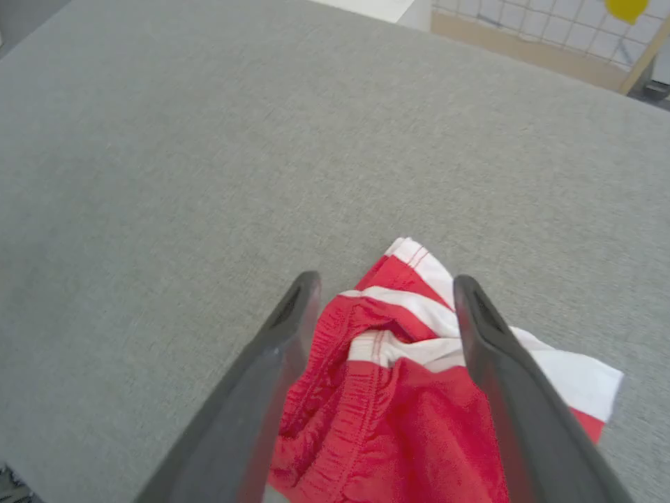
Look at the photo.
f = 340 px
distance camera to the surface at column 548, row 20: 64.9 centimetres
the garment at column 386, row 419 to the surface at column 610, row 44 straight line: 84.1 centimetres
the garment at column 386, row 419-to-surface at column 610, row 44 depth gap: 43.9 centimetres
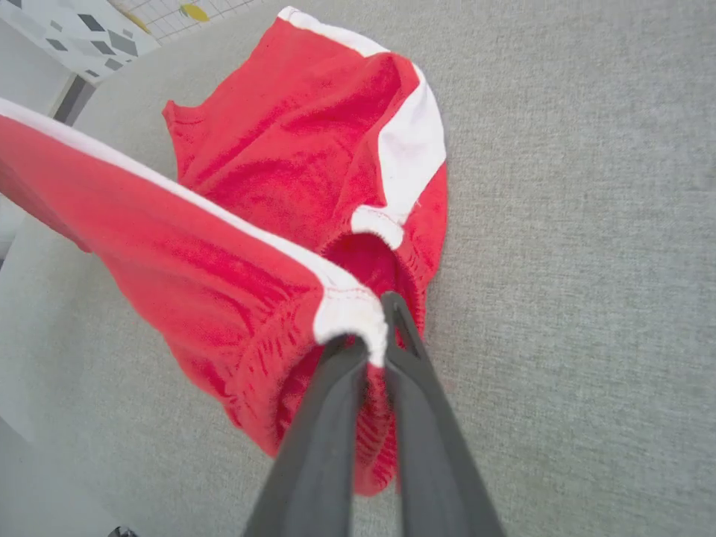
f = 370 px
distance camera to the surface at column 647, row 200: 14.3 centimetres
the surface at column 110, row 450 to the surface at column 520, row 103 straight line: 34.4 centimetres
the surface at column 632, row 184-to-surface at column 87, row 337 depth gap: 16.3 centimetres
